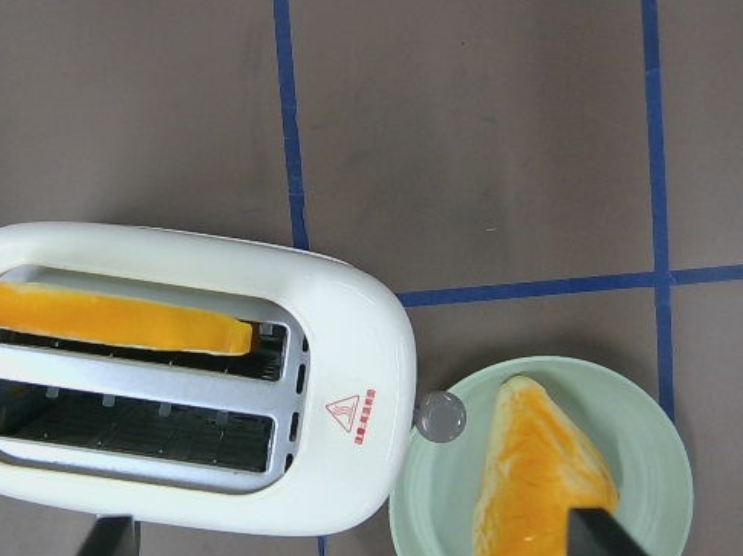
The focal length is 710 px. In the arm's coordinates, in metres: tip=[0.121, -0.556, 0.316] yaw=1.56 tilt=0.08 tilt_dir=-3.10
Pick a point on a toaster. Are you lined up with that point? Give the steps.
Toaster: pixel (279, 439)
Where the gripper would land: (323, 391)
Offset right in the picture ≈ -0.020 m
Offset up in the picture ≈ -0.022 m
Picture right, in the arm's axes = (cos(yaw), sin(yaw)) = (cos(1.56), sin(1.56)) = (0.011, 1.000)
Picture up, in the arm's axes = (-sin(yaw), cos(yaw)) = (-1.000, 0.011)
Move = offset right · picture right + offset up · picture up = -0.020 · (0.011, 1.000) + (-0.022) · (-1.000, 0.011) = (0.022, -0.020) m
Goal = tip + move = (0.121, -0.556) + (0.022, -0.020) = (0.143, -0.576) m
Length of the move = √(0.022² + (-0.020)²) = 0.030 m
Lined up (within 0.02 m)? 0.030 ≥ 0.02, so no
